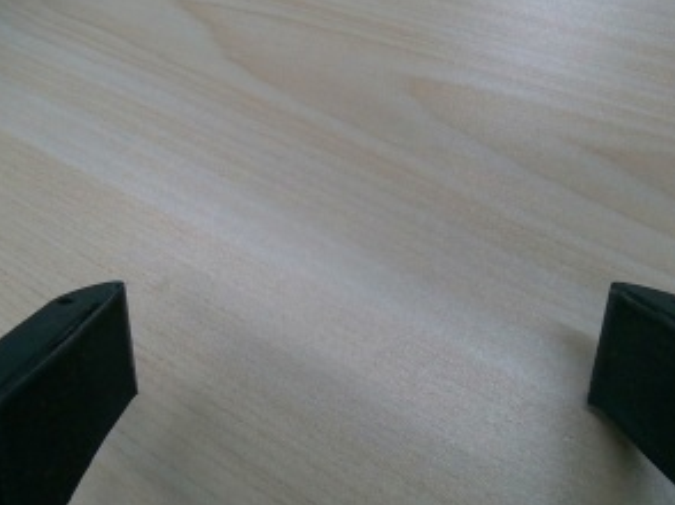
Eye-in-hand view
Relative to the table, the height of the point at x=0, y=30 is 0.0 inches.
